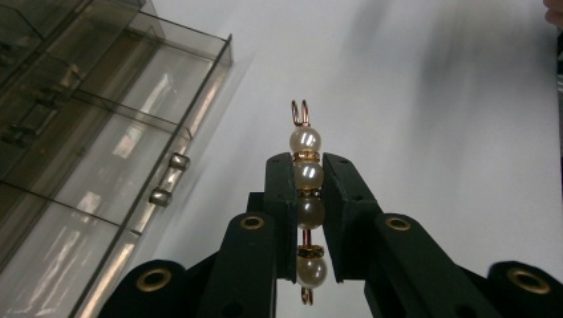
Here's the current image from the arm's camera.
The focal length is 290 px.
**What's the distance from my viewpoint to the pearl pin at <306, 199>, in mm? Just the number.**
90

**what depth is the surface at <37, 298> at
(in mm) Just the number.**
163

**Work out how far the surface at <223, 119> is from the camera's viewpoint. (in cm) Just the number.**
21.7

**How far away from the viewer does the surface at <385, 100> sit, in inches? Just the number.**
9.3

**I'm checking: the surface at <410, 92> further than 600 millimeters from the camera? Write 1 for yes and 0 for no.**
0

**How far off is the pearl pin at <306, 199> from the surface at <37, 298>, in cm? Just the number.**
17.7

